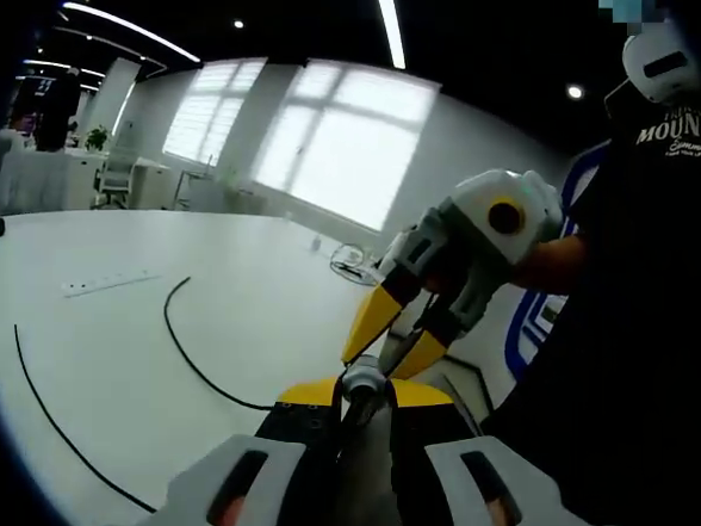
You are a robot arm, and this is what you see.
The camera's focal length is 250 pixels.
the gland at pixel (361, 381) depth value:
0.12 m
the spot at pixel (347, 122) depth value:
2.40 m
the spot at pixel (395, 327) depth value:
2.51 m
the spot at pixel (353, 204) depth value:
2.49 m
the spot at pixel (429, 105) depth value:
2.15 m
